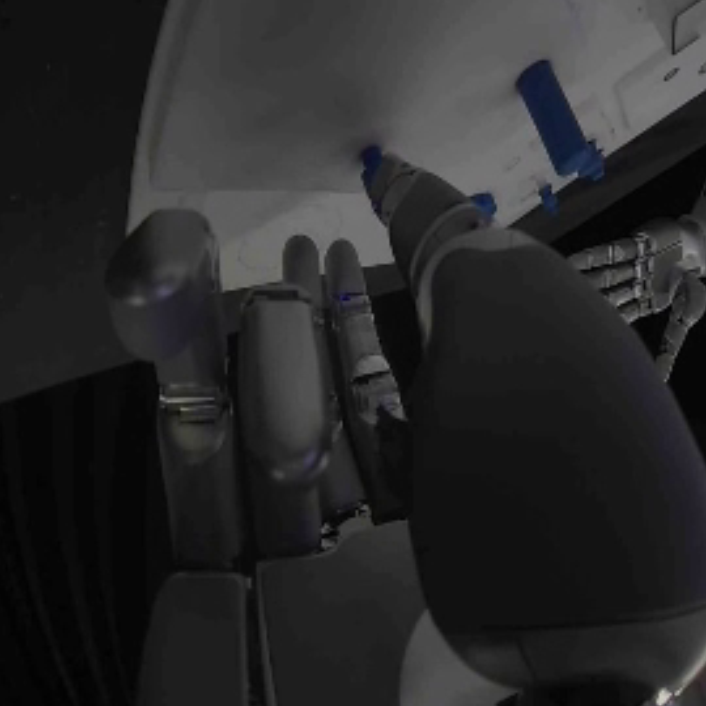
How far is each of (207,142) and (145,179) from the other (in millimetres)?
40

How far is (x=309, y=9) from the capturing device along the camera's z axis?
65 millimetres

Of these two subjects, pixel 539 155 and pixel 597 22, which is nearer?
pixel 597 22

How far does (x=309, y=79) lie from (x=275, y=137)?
0.80 inches

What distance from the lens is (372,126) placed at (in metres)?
0.114

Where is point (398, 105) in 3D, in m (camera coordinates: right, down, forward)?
(0.013, -0.067, 0.107)

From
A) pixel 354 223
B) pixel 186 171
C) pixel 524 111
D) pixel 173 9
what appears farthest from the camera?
pixel 354 223

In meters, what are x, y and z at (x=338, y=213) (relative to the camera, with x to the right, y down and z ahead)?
(-0.009, -0.062, 0.194)

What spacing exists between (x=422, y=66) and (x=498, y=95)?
4.7 cm

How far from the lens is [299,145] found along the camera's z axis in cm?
10.9

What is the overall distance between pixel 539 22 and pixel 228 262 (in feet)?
0.570

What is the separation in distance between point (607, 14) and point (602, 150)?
19.2cm

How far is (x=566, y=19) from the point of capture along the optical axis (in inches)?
3.31

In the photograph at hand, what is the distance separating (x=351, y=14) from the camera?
2.74 inches

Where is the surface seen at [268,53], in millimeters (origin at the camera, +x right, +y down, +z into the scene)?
(-23, -56, 73)

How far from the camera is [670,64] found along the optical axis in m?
0.125

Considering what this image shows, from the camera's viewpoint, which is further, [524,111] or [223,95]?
[524,111]

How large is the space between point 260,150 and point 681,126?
486 mm

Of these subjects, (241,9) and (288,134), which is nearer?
(241,9)

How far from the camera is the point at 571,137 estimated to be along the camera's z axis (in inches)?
4.01

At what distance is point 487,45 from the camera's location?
9.0 cm

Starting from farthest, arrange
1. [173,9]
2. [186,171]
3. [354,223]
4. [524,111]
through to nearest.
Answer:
[354,223], [524,111], [186,171], [173,9]

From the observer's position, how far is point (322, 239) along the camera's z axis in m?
0.216
